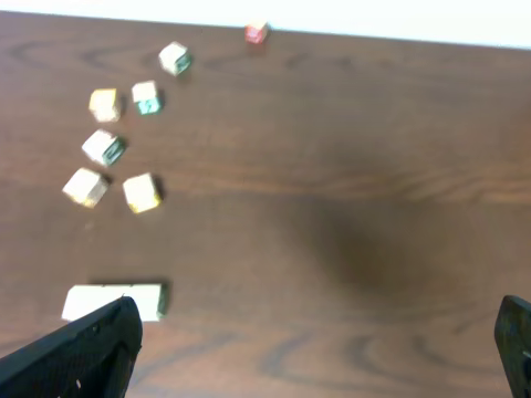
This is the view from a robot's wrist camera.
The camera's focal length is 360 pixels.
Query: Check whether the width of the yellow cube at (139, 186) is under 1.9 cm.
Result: No
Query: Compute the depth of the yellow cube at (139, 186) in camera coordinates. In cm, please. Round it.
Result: Around 44 cm
